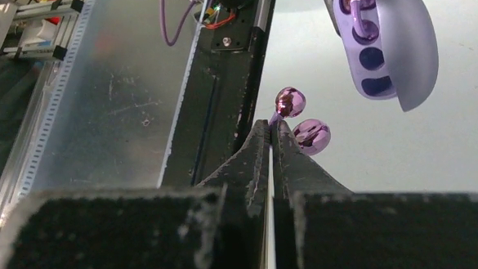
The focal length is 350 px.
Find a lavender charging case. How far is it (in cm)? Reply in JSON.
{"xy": [392, 57], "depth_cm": 14.9}
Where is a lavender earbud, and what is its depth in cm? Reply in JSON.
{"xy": [313, 134], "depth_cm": 14.6}
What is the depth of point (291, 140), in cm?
11.7
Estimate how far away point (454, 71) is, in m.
0.409
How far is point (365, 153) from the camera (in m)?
0.426
